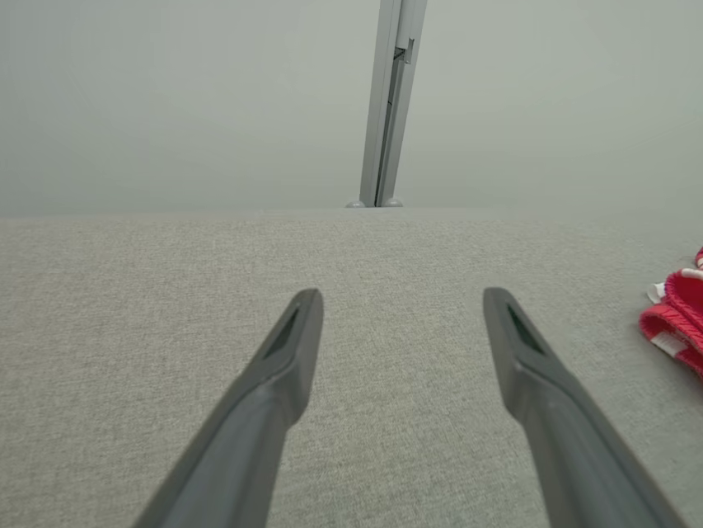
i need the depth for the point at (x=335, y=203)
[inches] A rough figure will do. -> It's about 27 in away.
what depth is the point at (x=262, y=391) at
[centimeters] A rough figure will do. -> Roughly 8 cm.
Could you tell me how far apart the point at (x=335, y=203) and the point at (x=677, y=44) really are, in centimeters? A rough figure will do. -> It's about 67 cm.
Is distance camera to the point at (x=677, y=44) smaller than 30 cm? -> no
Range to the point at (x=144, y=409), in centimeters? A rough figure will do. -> 19 cm, roughly.
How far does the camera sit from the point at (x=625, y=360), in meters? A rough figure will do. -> About 0.23 m from the camera.
